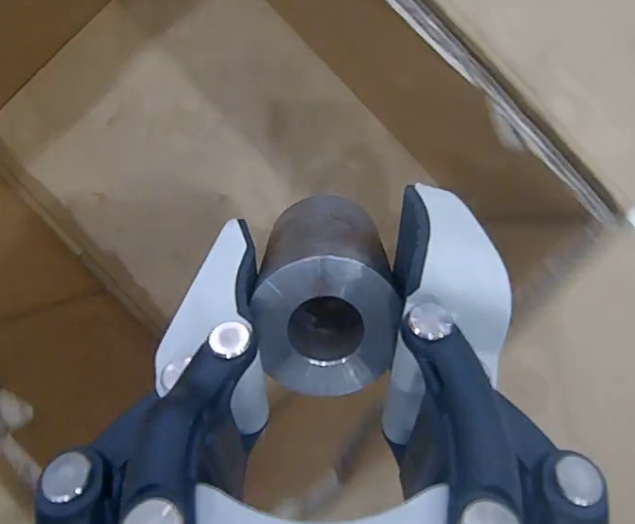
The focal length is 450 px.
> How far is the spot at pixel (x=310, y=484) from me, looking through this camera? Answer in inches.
approximately 7.1 in
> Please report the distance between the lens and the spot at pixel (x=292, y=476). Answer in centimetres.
approximately 19.2 cm
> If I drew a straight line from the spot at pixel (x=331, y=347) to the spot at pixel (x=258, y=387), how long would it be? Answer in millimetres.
approximately 24 mm
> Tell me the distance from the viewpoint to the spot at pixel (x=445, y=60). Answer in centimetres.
approximately 15.9 cm
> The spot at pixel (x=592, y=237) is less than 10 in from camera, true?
yes
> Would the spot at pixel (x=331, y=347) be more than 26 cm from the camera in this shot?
no
